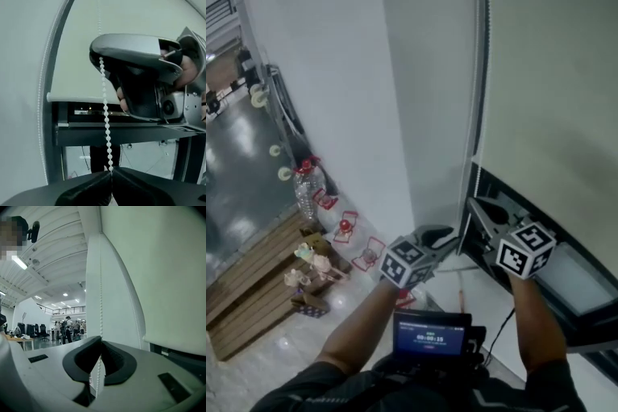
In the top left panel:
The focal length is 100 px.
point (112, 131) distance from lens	32.5 cm
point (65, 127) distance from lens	29.3 cm
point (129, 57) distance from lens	11.8 cm
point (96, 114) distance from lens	31.9 cm
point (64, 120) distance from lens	28.6 cm
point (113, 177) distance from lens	6.6 cm
